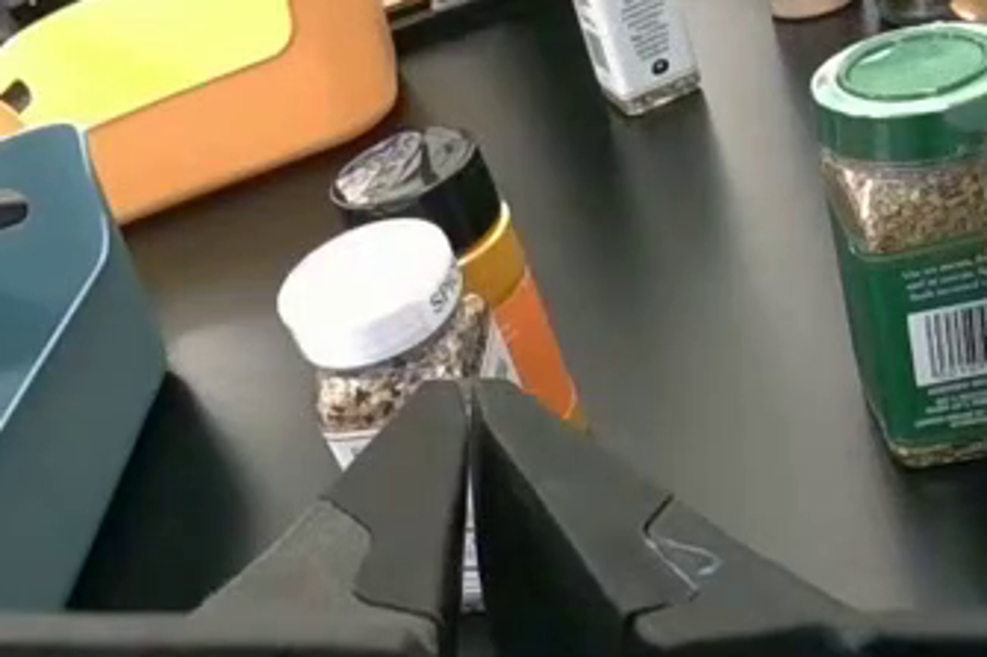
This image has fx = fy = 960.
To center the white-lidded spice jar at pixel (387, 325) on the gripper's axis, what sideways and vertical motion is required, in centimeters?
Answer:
0.9 cm left, then 3.5 cm down.
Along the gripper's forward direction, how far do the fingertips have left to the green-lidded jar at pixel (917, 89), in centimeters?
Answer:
10.9 cm.
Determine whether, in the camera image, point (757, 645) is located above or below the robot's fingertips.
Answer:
Below.
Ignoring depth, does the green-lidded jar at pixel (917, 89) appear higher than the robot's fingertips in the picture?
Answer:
Yes.
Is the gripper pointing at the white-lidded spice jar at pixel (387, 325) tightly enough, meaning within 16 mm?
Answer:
No.
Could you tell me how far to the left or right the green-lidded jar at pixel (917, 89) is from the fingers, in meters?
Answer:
0.106 m right.
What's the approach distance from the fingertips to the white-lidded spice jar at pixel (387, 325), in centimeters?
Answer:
10.3 cm.
